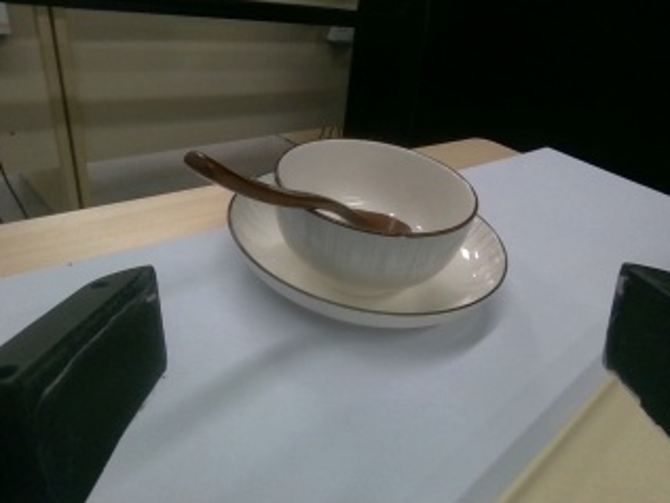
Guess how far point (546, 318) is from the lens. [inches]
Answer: 11.7
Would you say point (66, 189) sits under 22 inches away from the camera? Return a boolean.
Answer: False
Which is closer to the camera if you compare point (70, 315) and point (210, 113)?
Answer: point (70, 315)
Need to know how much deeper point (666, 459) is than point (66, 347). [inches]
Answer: 5.9
